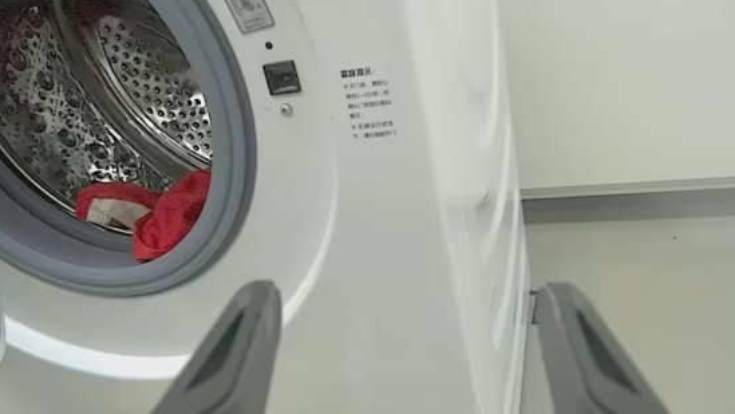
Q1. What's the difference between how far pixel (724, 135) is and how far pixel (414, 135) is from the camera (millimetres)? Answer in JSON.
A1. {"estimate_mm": 558}

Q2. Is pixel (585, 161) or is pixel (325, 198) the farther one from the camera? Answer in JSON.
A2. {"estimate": "pixel (585, 161)"}

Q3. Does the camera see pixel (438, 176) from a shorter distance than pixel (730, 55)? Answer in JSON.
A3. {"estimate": true}

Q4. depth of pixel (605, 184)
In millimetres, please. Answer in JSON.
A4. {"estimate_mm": 1065}

